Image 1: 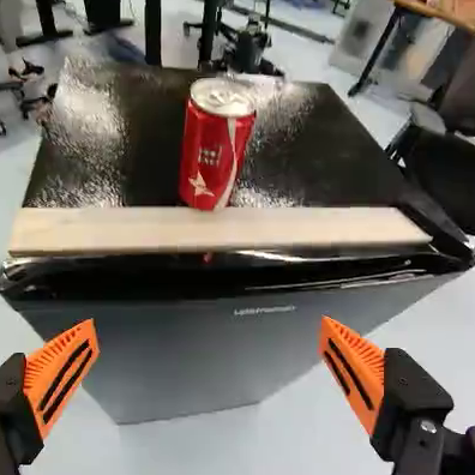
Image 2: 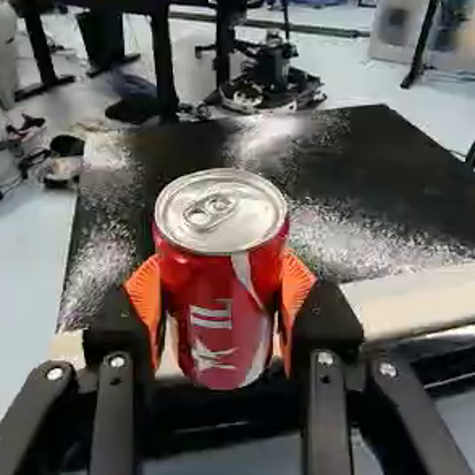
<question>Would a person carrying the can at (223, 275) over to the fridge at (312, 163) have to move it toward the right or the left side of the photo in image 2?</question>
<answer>Right.</answer>
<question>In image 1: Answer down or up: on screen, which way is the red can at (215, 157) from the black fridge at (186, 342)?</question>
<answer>Up.</answer>
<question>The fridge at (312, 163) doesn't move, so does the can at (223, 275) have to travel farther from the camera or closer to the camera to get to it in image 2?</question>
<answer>Farther.</answer>
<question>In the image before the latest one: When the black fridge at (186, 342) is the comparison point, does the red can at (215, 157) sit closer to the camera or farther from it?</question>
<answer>Closer.</answer>
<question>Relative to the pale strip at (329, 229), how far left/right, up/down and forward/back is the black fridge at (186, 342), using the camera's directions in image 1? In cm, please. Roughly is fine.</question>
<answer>Left by 16 centimeters, down by 13 centimeters and forward by 5 centimeters.</answer>
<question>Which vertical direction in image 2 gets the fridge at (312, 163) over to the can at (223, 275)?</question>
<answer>Down.</answer>
